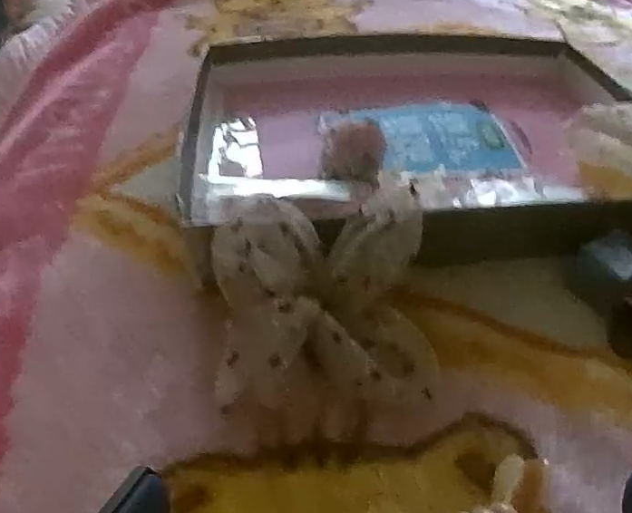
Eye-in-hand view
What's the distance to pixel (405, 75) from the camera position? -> Depth: 43.0 centimeters.
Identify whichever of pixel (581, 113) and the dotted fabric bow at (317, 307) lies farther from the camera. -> That would be pixel (581, 113).
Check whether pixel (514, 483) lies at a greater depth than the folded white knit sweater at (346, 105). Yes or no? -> The camera can't see the folded white knit sweater from here.
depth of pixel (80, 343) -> 24.4 centimeters.
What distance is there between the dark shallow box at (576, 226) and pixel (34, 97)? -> That's roughly 44.9 centimeters.
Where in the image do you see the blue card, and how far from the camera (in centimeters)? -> (449, 140), 35.5 centimeters
